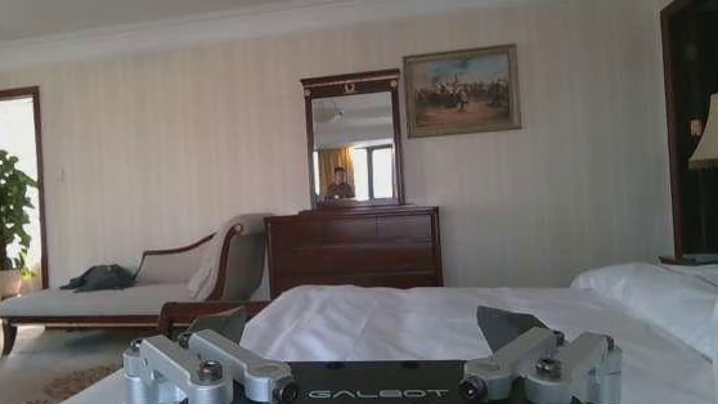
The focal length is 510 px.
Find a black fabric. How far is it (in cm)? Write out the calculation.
Position in the image: (103, 277)
Edge pixels: (69, 280), (132, 275)
Apparent size = √((132 - 69)² + (280 - 275)²) = 63 px
True size ≈ 46.4 cm
Depth = focal length × true size / apparent size = 510 × 46.4 / 63 = 375.6 cm
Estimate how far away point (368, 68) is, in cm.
376.4
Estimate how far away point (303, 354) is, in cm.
106.5
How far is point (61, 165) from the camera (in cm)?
423.6
